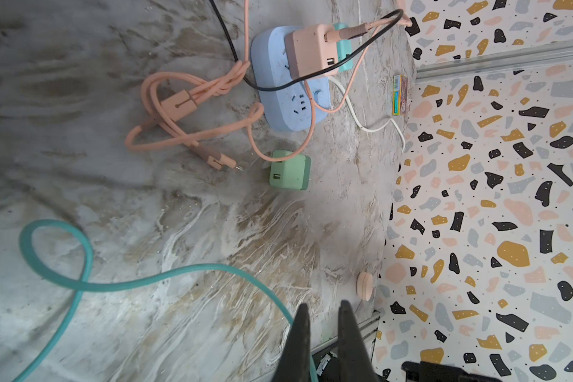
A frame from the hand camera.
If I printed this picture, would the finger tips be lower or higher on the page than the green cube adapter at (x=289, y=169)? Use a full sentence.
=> In the picture, the finger tips appear lower than the green cube adapter at (x=289, y=169).
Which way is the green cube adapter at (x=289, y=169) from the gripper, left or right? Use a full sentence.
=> Horizontally, the green cube adapter at (x=289, y=169) is offset from the gripper to the left.
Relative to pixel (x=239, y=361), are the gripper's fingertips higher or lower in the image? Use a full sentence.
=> The gripper's fingertips are higher in the image.
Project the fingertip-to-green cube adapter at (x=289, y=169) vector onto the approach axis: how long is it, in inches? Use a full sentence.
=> The forward offset of the green cube adapter at (x=289, y=169) from the gripper's fingertips along the gripper's axis is 7.1 in.
